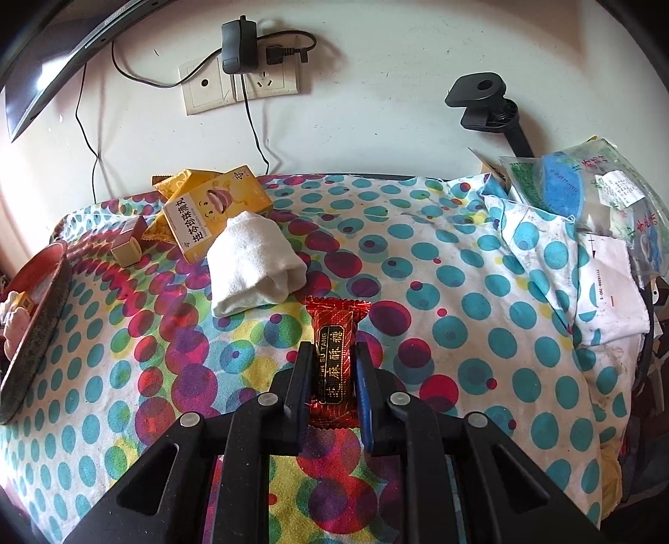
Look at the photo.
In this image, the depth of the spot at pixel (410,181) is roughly 30.5cm.
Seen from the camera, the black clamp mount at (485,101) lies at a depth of 18.0cm.
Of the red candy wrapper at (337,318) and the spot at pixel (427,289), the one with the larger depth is the spot at pixel (427,289).
